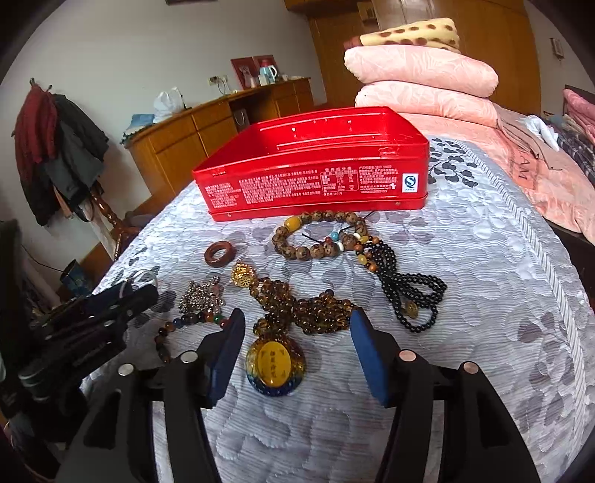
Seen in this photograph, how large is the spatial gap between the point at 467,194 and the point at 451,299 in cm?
15.2

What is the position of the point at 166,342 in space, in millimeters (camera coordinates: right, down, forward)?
(-101, 69, 146)

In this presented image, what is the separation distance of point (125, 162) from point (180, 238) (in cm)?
178.9

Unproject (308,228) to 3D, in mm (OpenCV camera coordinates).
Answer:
(10, -24, 215)

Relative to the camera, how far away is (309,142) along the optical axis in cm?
38.1

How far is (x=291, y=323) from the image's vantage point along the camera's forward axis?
14.2 centimetres

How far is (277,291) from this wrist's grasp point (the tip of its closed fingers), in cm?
3.2

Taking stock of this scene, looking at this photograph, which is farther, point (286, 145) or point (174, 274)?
point (286, 145)

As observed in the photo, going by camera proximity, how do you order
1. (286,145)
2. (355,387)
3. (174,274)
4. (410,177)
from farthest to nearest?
(286,145) > (174,274) > (410,177) > (355,387)

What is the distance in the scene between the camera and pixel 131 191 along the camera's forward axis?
145.4 cm

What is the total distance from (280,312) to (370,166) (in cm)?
14.1

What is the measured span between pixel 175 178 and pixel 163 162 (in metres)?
0.16

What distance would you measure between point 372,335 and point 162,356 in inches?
5.71

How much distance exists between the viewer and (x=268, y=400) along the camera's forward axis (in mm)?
108

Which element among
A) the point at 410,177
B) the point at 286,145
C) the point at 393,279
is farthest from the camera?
the point at 286,145

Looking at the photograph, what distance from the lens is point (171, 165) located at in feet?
4.35

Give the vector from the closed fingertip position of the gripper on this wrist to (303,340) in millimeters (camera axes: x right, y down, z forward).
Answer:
(3, 17, 4)

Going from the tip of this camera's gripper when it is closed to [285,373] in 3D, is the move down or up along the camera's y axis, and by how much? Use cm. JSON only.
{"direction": "down", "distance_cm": 3.0}

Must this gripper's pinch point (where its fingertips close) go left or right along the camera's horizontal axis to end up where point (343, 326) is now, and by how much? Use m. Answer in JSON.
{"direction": "right", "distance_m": 0.027}

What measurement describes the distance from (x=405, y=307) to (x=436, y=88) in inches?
37.33

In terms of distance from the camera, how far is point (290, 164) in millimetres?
194

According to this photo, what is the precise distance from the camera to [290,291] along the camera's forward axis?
16.3 cm

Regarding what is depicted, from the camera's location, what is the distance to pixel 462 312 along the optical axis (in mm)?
117

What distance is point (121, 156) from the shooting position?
1.28m

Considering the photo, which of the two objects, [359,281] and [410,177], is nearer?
[359,281]

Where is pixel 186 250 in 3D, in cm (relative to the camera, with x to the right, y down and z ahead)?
(-12.2, -0.3, 23.2)
